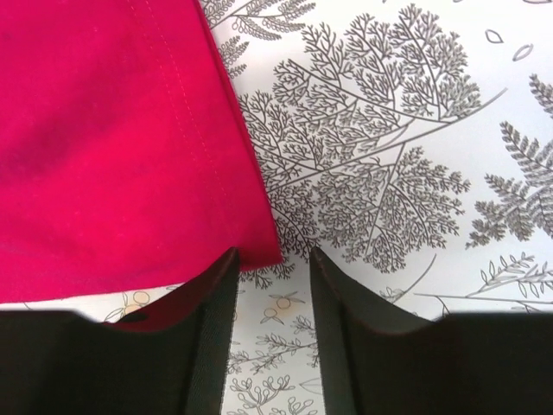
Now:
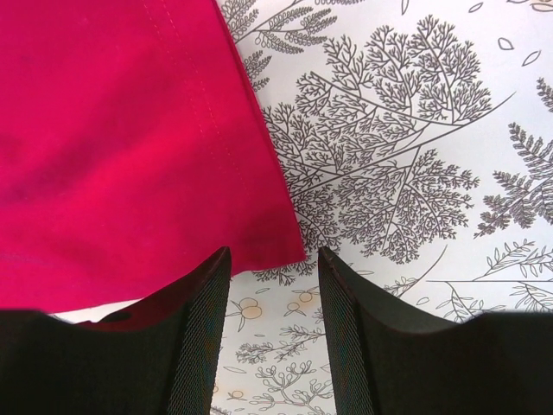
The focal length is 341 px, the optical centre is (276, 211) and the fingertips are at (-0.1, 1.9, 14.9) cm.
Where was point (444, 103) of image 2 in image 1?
[429, 97]
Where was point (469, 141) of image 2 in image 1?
[457, 140]
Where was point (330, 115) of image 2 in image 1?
[309, 106]
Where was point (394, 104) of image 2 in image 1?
[376, 96]
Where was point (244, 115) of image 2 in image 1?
[219, 103]
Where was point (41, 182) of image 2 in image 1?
[15, 164]
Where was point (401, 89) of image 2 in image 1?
[383, 81]
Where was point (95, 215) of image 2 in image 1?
[69, 203]
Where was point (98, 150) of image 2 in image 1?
[72, 133]
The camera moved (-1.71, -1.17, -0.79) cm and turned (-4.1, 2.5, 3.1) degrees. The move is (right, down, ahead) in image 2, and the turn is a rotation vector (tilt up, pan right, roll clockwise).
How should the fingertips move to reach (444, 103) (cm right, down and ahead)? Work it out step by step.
In image 1: (429, 97)
Lens distortion: small
Without the rotation = (429, 97) rotated by (4.1, -2.5, -3.1) degrees = (408, 64)
Disparity in y = 64 - 103 = -39 px
Pixels from centre = 64 - 211 = -147 px
Depth = (focal length * move down - pixels from centre * move ahead) / disparity = (341 * (-1.17) - (-147) * (-0.79)) / (-39) = (-398.97 - 116.13) / (-39) = -515.1 / (-39) = 13.2 cm
Right of the camera = (x - centre x) * depth / focal length = (444 - 276) * 13.2 / 341 = 6.5 cm
Down from the camera = (y - centre y) * depth / focal length = (103 - 211) * 13.2 / 341 = -4.2 cm
Offset = (right, down, depth) - fingertips = (6.5, -4.2, 13.2) - (-0.1, 1.9, 14.9) = (6.6, -6.1, -1.7) cm
Between the fingers? no
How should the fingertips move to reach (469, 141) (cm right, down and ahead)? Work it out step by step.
In image 1: (457, 140)
Lens distortion: small
Without the rotation = (457, 140) rotated by (4.1, -2.5, -3.1) degrees = (437, 107)
Disparity in y = 107 - 141 = -34 px
Pixels from centre = 107 - 211 = -104 px
Depth = (focal length * move down - pixels from centre * move ahead) / disparity = (341 * (-1.17) - (-104) * (-0.79)) / (-34) = (-398.97 - 82.16) / (-34) = -481.13 / (-34) = 14.2 cm
Right of the camera = (x - centre x) * depth / focal length = (469 - 276) * 14.2 / 341 = 8.0 cm
Down from the camera = (y - centre y) * depth / focal length = (141 - 211) * 14.2 / 341 = -2.9 cm
Offset = (right, down, depth) - fingertips = (8.0, -2.9, 14.2) - (-0.1, 1.9, 14.9) = (8.1, -4.8, -0.7) cm
Between the fingers? no
